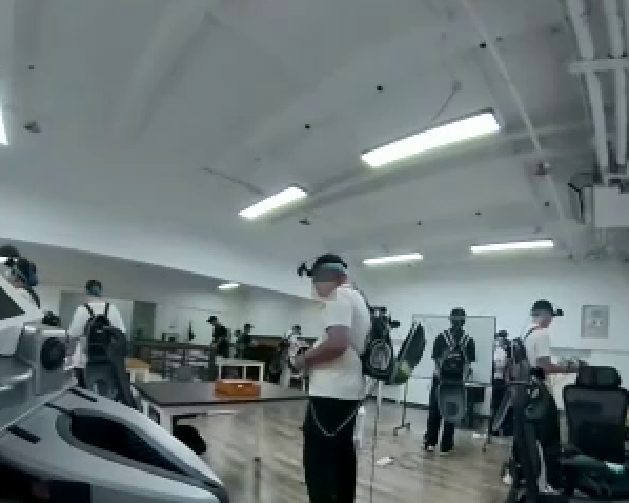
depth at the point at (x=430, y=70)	2.66 meters
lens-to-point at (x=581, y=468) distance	0.97 meters
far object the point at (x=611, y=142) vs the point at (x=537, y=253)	the point at (x=537, y=253)
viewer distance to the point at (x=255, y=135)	3.87 meters
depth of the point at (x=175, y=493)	0.11 meters
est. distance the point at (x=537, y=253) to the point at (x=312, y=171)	3.56 meters
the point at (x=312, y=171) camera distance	4.32 meters
